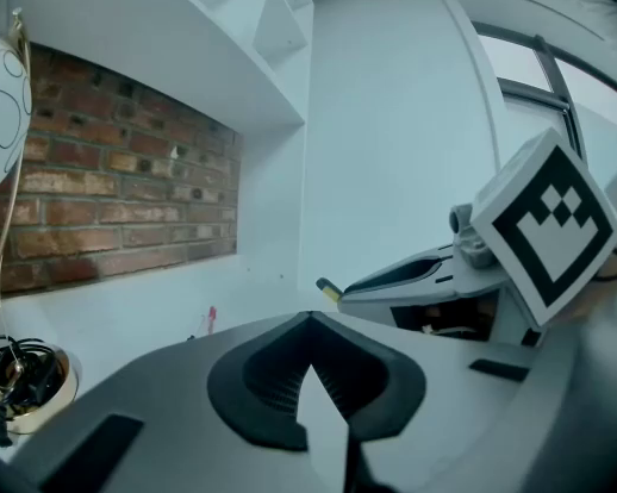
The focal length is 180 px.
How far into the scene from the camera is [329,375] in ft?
0.306

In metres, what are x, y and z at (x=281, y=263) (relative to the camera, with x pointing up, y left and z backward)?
(-0.054, 0.083, -0.557)

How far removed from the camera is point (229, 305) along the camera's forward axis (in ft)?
1.363

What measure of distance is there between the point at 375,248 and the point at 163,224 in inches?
22.64

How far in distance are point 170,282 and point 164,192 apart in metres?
0.239

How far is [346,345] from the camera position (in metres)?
0.079

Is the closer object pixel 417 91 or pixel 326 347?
pixel 326 347

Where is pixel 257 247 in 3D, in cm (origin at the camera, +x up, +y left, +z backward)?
(-0.4, 16.5, -57.9)

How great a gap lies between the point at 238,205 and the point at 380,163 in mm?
466

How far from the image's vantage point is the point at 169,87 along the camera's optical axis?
247mm

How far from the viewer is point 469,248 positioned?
8.9 centimetres

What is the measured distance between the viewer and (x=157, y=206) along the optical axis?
38.1 centimetres

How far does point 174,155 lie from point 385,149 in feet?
1.905

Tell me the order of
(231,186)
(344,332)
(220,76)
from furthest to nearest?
(231,186), (220,76), (344,332)

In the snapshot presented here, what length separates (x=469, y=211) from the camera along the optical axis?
0.100m

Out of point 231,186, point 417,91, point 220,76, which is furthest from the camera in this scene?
point 231,186

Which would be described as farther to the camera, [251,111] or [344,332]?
[251,111]

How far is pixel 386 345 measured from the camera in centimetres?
7.0

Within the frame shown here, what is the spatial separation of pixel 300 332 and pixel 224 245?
617 mm

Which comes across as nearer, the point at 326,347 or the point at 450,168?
the point at 326,347

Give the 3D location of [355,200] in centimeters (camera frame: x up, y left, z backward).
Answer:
(12.1, -12.7, -46.3)

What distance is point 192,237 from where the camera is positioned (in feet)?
1.646

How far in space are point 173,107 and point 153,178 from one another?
21.1cm
